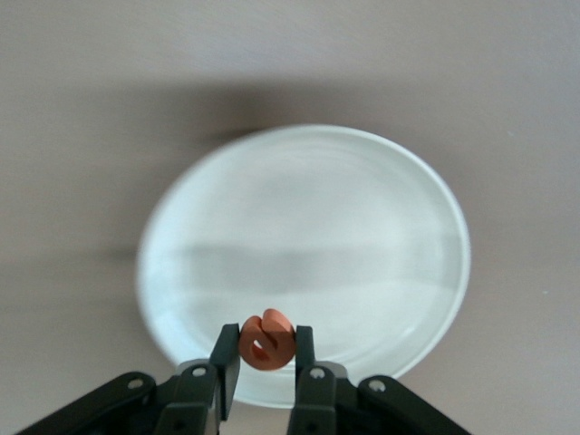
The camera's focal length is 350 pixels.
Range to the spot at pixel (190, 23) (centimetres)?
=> 17.4
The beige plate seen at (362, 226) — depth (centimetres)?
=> 22.0
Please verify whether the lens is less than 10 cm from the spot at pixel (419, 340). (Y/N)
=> N
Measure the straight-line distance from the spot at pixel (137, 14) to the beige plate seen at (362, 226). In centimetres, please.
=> 16.7
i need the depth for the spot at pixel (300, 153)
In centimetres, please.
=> 19.5
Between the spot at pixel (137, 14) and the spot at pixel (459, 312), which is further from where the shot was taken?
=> spot at pixel (459, 312)
